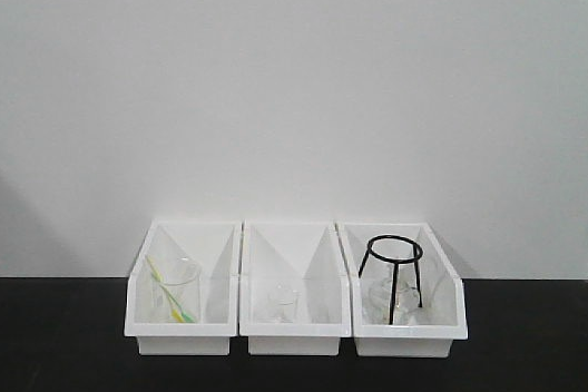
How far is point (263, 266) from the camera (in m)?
0.963
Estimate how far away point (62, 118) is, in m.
0.871
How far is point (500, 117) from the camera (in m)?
0.868
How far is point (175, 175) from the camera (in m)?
0.908
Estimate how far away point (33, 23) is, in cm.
81.6
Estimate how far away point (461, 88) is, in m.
0.851
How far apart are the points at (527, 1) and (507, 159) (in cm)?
24.4
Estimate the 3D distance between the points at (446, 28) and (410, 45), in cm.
5.6
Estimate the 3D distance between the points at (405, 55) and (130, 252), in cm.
55.7
